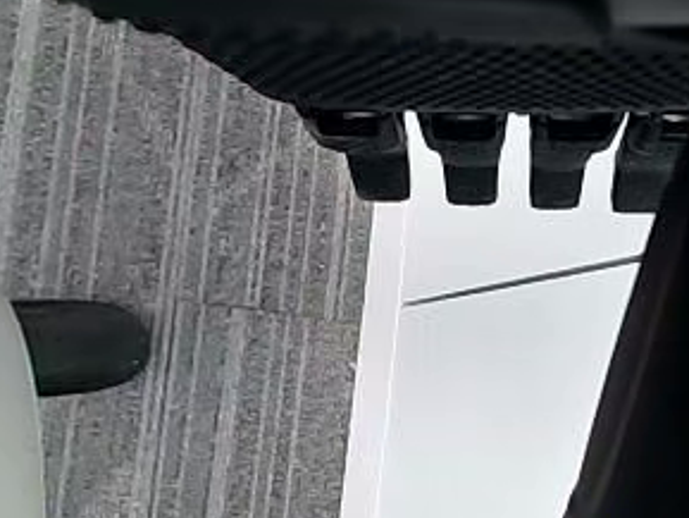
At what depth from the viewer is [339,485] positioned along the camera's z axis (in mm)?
624

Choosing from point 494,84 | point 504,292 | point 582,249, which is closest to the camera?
point 494,84

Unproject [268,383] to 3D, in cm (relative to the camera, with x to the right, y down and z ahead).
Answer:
(-6.1, 10.4, 61.9)

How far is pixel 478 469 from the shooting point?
39.7 centimetres

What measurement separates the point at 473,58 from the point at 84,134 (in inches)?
22.68

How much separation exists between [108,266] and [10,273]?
2.43 inches

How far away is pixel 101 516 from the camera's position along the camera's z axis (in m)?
0.575

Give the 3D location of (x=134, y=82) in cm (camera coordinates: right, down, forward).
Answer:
(-15.6, -13.5, 62.2)

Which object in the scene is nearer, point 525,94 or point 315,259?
point 525,94

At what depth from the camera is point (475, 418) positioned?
40.7 cm

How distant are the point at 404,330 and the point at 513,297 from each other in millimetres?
167

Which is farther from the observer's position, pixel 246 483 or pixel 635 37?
pixel 246 483

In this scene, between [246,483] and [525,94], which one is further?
[246,483]

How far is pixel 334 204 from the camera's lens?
25.67 inches

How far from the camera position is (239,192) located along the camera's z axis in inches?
24.87

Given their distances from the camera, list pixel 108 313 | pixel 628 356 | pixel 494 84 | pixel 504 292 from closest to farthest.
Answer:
1. pixel 628 356
2. pixel 494 84
3. pixel 504 292
4. pixel 108 313

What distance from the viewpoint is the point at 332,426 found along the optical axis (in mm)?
628

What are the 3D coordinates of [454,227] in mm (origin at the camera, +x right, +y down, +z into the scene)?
(74, -22, 482)

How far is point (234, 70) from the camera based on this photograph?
0.086 meters

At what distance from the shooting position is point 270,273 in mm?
630

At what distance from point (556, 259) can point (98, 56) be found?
41.9cm

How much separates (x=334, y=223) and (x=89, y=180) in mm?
187

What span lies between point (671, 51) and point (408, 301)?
48.6cm
